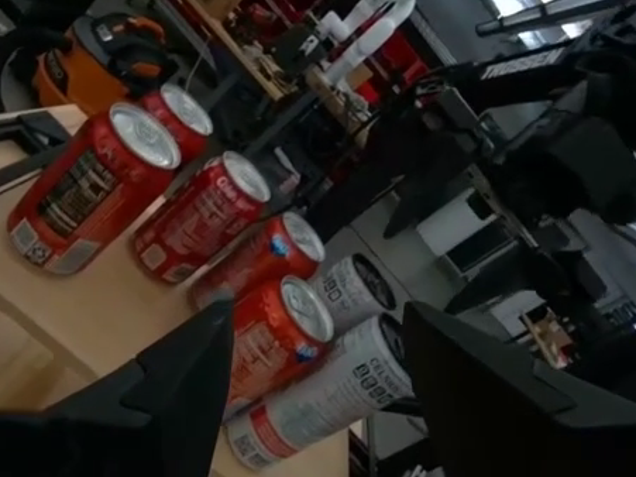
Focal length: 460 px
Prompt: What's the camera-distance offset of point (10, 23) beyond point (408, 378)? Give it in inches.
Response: 76.3 inches

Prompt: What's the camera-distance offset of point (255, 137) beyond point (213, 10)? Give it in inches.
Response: 23.0 inches

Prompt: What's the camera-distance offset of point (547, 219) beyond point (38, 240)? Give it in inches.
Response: 2.3 inches

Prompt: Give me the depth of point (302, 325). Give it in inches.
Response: 11.9 inches

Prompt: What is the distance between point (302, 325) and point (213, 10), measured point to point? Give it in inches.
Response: 98.5 inches

